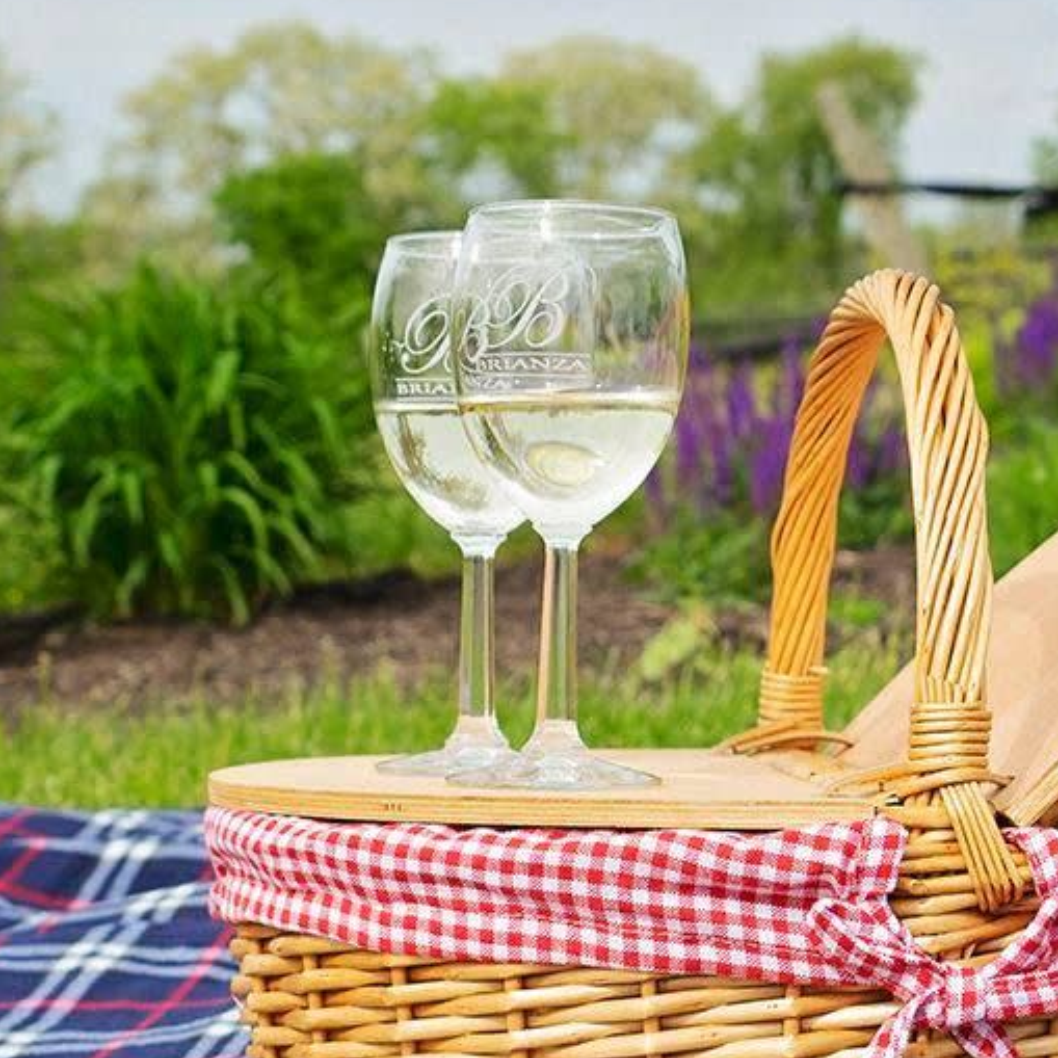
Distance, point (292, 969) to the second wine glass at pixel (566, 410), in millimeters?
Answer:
~204 millimeters.
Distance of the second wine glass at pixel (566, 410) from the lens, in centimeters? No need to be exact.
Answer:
~111 centimeters.
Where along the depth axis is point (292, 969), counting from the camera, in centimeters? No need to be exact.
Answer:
~116 centimeters.
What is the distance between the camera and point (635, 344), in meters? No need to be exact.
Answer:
~1.12 meters.
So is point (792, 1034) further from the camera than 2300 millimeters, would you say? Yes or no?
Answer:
No.
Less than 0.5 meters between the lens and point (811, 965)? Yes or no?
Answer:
No.
